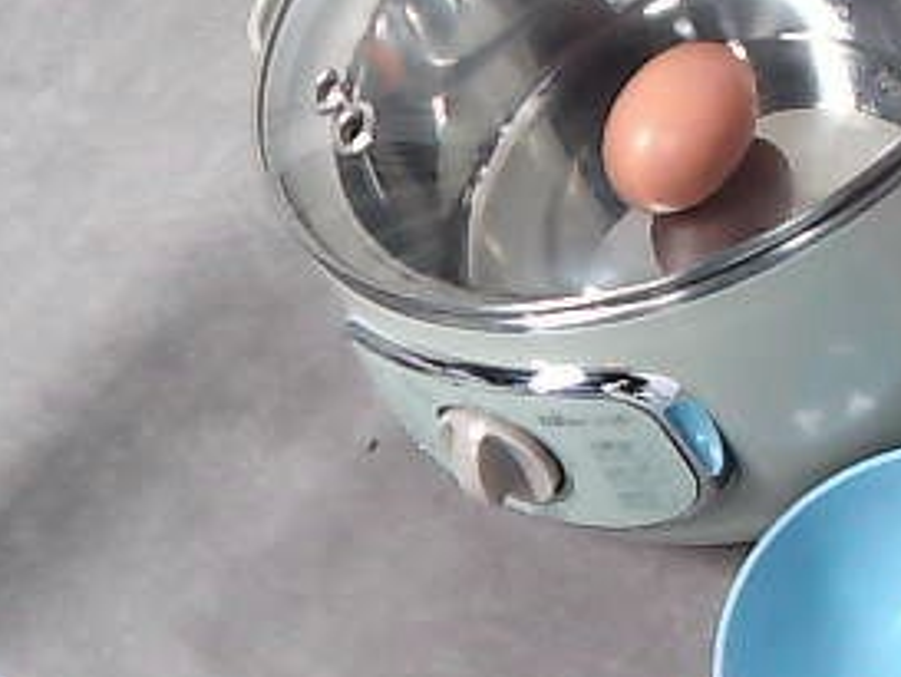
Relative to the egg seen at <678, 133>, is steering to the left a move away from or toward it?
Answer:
Away from.
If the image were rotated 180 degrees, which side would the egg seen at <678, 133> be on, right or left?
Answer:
Left.
